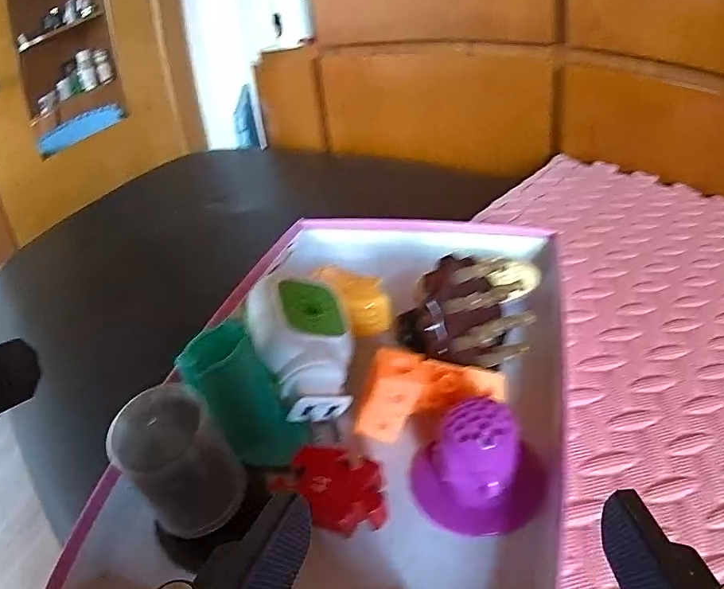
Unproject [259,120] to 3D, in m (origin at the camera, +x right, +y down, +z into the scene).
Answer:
(-0.216, -0.353, 0.938)

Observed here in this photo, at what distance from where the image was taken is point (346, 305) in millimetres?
268

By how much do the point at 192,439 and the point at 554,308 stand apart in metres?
0.192

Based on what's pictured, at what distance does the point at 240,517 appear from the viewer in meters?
0.180

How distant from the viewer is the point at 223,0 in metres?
1.496

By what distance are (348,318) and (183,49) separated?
192.3cm

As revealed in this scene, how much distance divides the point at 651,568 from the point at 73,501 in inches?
12.47

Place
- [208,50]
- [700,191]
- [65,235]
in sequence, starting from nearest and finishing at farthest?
1. [700,191]
2. [65,235]
3. [208,50]

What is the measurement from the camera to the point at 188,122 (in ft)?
6.150

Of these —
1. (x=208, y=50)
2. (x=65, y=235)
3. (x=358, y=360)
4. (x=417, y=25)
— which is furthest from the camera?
(x=208, y=50)

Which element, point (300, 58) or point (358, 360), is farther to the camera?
point (300, 58)

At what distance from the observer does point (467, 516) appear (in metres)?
0.177

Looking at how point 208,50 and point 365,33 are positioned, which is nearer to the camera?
point 365,33

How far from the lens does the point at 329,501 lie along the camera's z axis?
18.0cm

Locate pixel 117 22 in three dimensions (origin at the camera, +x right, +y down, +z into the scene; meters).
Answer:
(-0.983, -1.057, 1.504)

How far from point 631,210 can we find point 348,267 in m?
0.260

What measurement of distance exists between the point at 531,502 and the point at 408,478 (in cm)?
5.4

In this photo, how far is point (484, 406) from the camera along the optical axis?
17.1 cm

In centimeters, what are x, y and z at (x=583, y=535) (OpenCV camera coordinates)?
(8.7, 9.6, 16.4)

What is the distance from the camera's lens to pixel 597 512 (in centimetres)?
17.1

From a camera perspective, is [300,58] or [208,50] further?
[208,50]

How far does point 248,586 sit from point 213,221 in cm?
55.8

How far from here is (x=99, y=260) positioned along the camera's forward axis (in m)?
0.579
